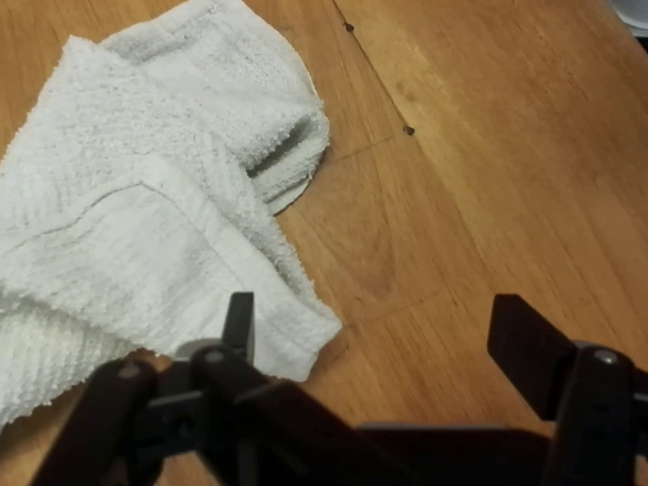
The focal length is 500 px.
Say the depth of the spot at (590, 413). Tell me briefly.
Somewhere near 9.5 cm.
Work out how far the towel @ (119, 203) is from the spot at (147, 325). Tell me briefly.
5.3 cm
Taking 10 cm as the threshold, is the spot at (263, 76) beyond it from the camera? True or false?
true
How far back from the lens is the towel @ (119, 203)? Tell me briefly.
The towel @ (119, 203) sits about 20.1 cm away.
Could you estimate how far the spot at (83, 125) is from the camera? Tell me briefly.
Looks like 21.0 cm.
